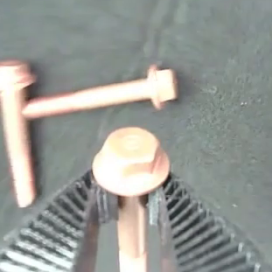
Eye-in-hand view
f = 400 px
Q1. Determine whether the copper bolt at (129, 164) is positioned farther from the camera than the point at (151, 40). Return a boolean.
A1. False

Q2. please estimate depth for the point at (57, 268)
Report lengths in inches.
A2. 3.5 inches

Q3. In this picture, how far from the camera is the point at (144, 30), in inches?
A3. 7.0 inches

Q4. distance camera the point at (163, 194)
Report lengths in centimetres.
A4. 11.5 centimetres

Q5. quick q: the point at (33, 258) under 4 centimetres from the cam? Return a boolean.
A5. False

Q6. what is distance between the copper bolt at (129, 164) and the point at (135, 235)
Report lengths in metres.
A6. 0.030 metres

